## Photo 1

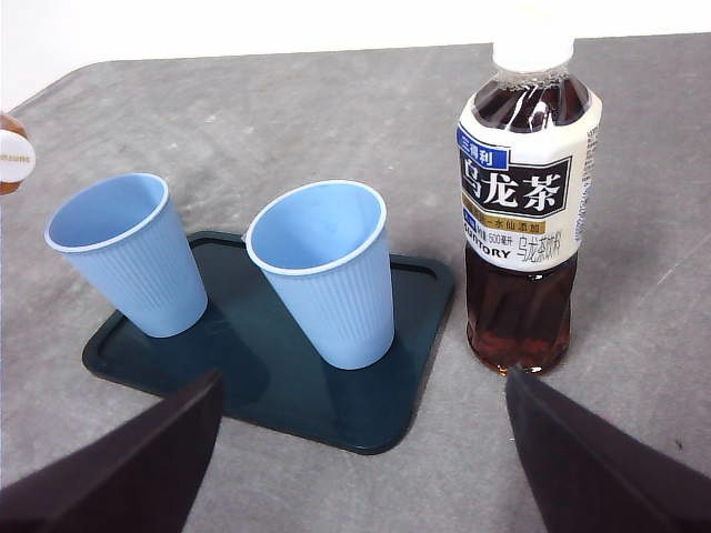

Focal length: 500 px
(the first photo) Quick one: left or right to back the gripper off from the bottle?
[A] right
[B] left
B
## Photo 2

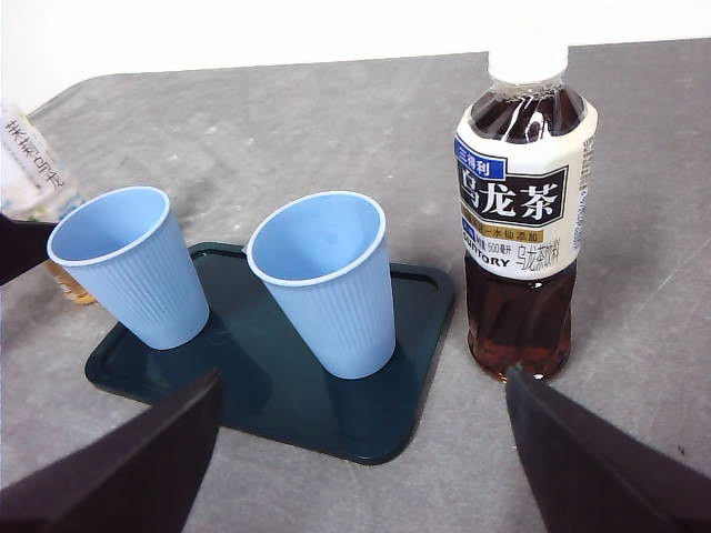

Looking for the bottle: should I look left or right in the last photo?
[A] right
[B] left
A
